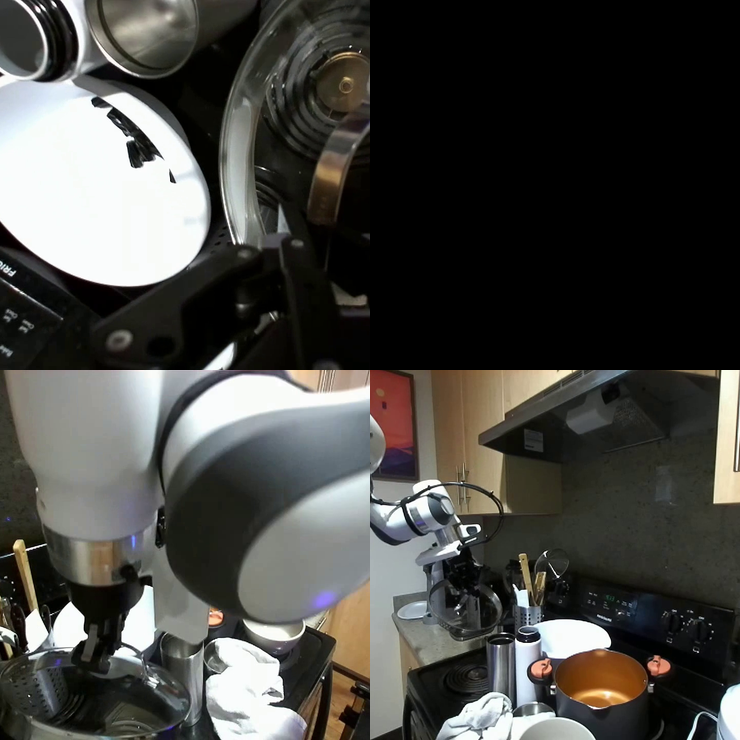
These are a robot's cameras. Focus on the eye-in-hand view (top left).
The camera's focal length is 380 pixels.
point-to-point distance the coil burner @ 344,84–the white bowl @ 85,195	38.4 cm
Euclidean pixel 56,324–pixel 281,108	38.6 cm
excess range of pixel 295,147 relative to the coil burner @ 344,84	6.1 cm
